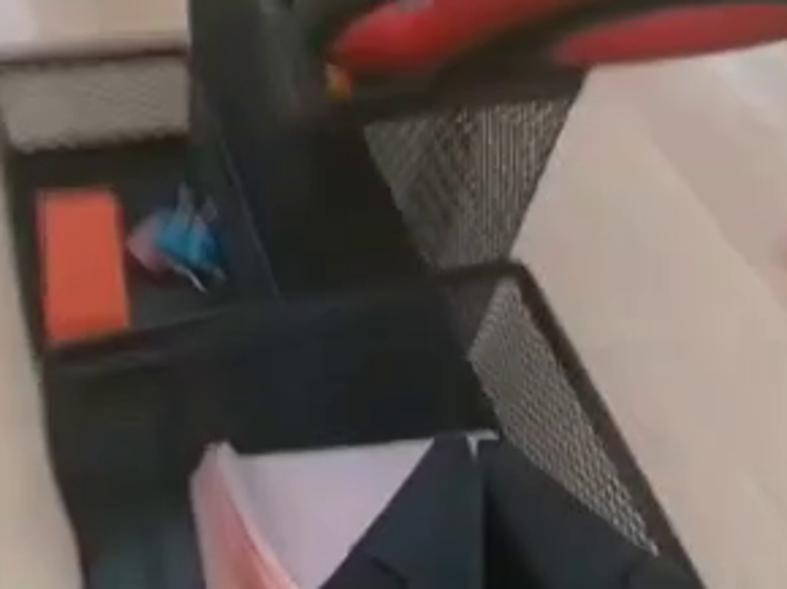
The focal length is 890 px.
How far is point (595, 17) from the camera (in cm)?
11.6
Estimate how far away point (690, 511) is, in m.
0.23
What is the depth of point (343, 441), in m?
0.21
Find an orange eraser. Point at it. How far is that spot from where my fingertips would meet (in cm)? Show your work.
Where the fingertips would meet: pixel (472, 503), depth ~ 10.9 cm
Orange eraser: pixel (85, 308), depth ~ 21.7 cm
Ahead = object depth - fingertip depth = 21.7 - 10.9 = 10.8 cm
Right of the fingertips ~ -8.4 cm
Down from the fingertips ~ -2.9 cm
Distance = sqrt(ahead**2 + right**2 + down**2) = sqrt(10.8**2 + (-8.4)**2 + (-2.9)**2) = 14.0 cm
